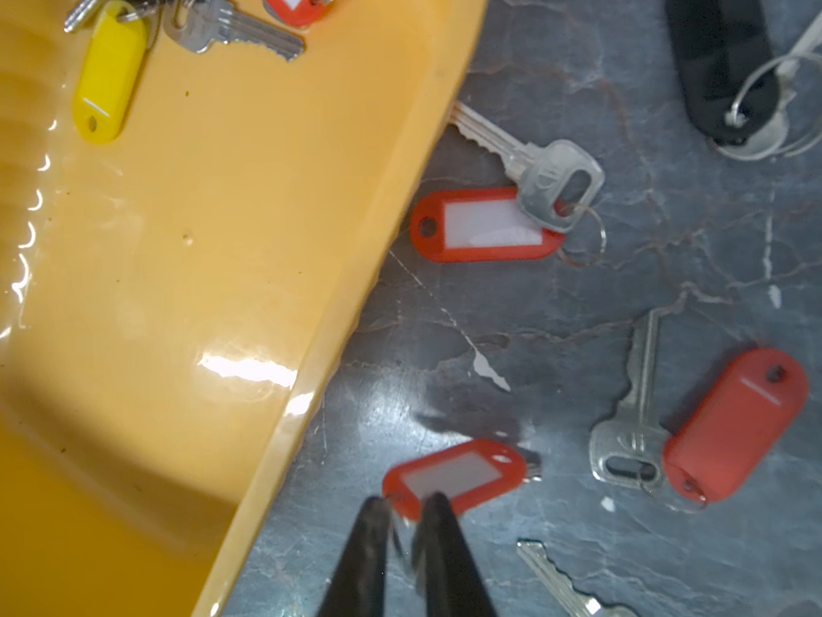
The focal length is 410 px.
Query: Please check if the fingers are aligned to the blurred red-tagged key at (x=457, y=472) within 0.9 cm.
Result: Nope
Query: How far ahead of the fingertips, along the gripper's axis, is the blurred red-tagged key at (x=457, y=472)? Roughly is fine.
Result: 2 cm
